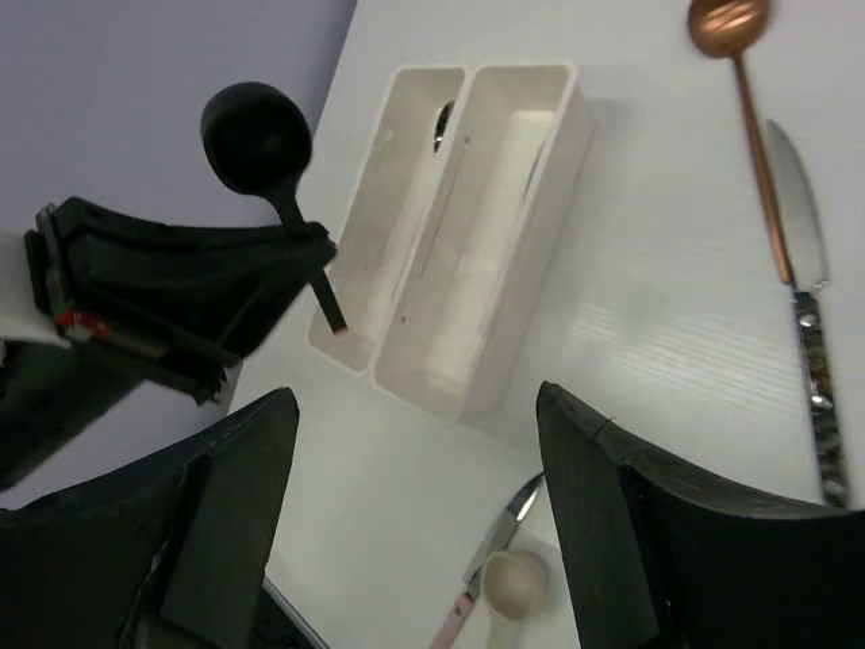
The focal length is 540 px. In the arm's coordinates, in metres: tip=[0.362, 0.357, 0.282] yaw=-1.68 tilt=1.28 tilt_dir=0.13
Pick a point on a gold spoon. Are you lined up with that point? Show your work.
Gold spoon: pixel (725, 27)
Where the gripper would land if it went straight down: (682, 453)
Error right in the image ≈ 0.078 m
Error up in the image ≈ 0.264 m
Image right, in the arm's axes = (cos(yaw), sin(yaw)) = (cos(-1.68), sin(-1.68)) = (-0.109, -0.994)
Image up, in the arm's axes = (-sin(yaw), cos(yaw)) = (0.994, -0.109)
Move = error right × image right + error up × image up = 0.078 × (-0.109, -0.994) + 0.264 × (0.994, -0.109) = (0.254, -0.106) m
Target = tip + move = (0.362, 0.357) + (0.254, -0.106) = (0.616, 0.251) m
Length of the move = √(0.254² + (-0.106)²) = 0.275 m
Lined up (within 0.02 m)? 0.275 ≥ 0.02, so no
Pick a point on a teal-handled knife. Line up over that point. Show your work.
Teal-handled knife: pixel (800, 219)
Where the gripper would land if it went straight down: (682, 453)
Error right in the image ≈ 0.091 m
Error up in the image ≈ 0.128 m
Image right, in the arm's axes = (cos(yaw), sin(yaw)) = (cos(-1.68), sin(-1.68)) = (-0.109, -0.994)
Image up, in the arm's axes = (-sin(yaw), cos(yaw)) = (0.994, -0.109)
Move = error right × image right + error up × image up = 0.091 × (-0.109, -0.994) + 0.128 × (0.994, -0.109) = (0.117, -0.104) m
Target = tip + move = (0.362, 0.357) + (0.117, -0.104) = (0.479, 0.253) m
Length of the move = √(0.117² + (-0.104)²) = 0.157 m
Lined up before the move (within 0.02 m)? 0.157 ≥ 0.02, so no
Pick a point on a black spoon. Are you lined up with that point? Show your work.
Black spoon: pixel (257, 138)
Where the gripper would land if it went straight down: (682, 453)
Error right in the image ≈ -0.078 m
Error up in the image ≈ 0.119 m
Image right, in the arm's axes = (cos(yaw), sin(yaw)) = (cos(-1.68), sin(-1.68)) = (-0.109, -0.994)
Image up, in the arm's axes = (-sin(yaw), cos(yaw)) = (0.994, -0.109)
Move = error right × image right + error up × image up = -0.078 × (-0.109, -0.994) + 0.119 × (0.994, -0.109) = (0.127, 0.065) m
Target = tip + move = (0.362, 0.357) + (0.127, 0.065) = (0.489, 0.422) m
Length of the move = √(0.127² + 0.065²) = 0.143 m
Lined up (within 0.02 m)? 0.143 ≥ 0.02, so no
